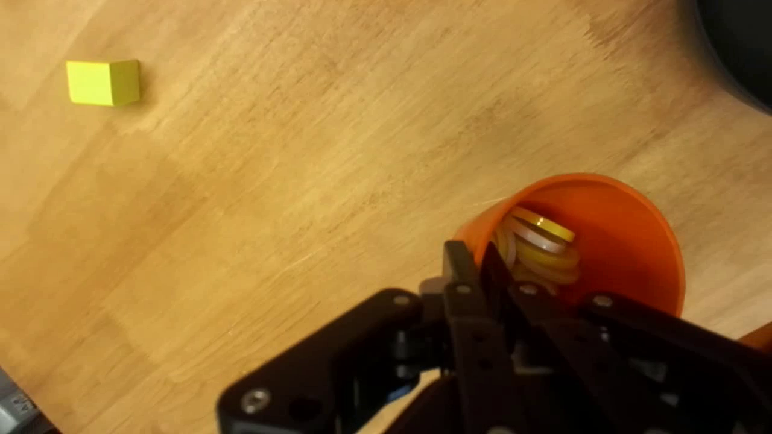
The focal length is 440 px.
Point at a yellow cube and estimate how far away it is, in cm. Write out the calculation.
Pixel: (103, 82)
Edge pixels: (102, 62), (103, 105)
Apparent size = sqrt((103 - 102)**2 + (105 - 62)**2) = 43 px
True size ~ 2.8 cm
Distance from the camera = focal length * true size / apparent size = 440 * 2.8 / 43 = 28.7 cm
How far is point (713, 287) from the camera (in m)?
0.286
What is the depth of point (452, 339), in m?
0.098
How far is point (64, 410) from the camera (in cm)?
43.1
